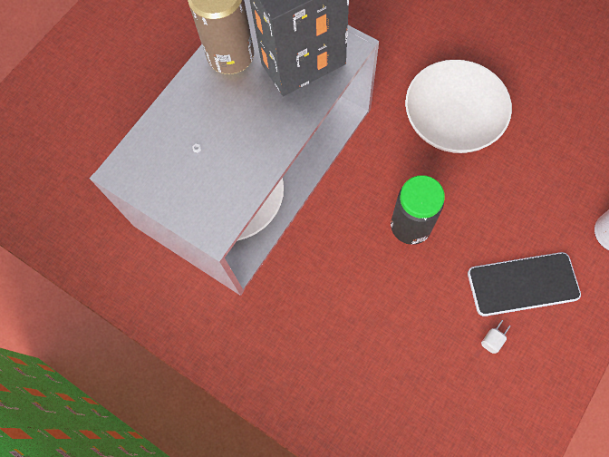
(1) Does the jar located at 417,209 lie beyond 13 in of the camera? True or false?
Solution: true
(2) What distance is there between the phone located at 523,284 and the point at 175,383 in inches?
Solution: 43.1
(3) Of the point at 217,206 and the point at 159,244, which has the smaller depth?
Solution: point at 217,206
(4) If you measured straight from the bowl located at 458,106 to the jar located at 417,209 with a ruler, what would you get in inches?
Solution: 11.0
